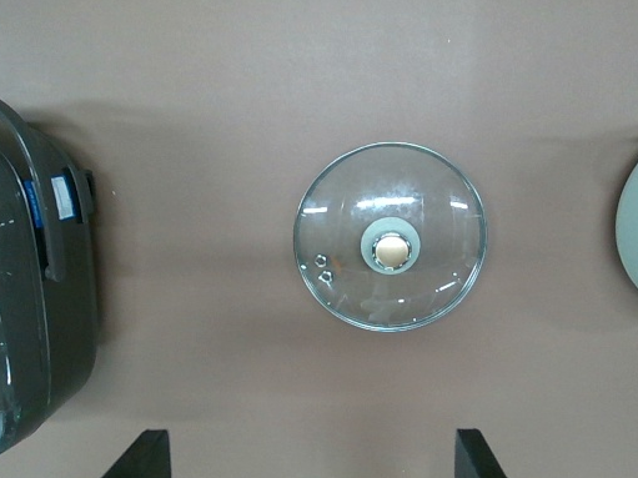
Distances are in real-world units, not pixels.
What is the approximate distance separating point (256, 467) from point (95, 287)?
326mm

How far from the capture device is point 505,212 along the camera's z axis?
1.906ft

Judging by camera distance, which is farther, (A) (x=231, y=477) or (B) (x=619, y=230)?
(A) (x=231, y=477)

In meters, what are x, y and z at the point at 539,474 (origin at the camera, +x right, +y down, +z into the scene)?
(0.306, 0.327, 0.638)

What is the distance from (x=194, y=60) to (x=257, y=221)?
0.652 ft

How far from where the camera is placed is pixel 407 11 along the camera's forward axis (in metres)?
0.545

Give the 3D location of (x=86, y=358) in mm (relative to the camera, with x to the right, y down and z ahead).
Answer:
(-271, 141, 572)

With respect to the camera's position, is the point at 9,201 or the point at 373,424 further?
the point at 373,424

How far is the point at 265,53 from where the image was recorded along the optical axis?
1.850 feet

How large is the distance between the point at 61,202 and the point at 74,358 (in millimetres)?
174

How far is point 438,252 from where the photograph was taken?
59.4 cm

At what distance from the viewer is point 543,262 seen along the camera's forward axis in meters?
0.588

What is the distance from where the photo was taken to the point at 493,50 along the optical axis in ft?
1.794

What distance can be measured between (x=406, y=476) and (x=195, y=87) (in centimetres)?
57.5

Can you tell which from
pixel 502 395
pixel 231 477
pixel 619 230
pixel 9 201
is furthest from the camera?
pixel 231 477

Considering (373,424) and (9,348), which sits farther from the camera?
(373,424)

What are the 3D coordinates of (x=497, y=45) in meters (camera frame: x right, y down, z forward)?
(0.203, -0.220, 0.545)

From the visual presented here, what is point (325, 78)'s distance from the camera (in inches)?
22.23

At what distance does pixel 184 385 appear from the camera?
25.57 inches

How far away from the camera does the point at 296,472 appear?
2.173 feet

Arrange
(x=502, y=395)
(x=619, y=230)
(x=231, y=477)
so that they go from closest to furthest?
1. (x=619, y=230)
2. (x=502, y=395)
3. (x=231, y=477)

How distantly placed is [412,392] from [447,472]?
5.18 inches

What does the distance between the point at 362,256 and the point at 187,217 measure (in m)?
0.221
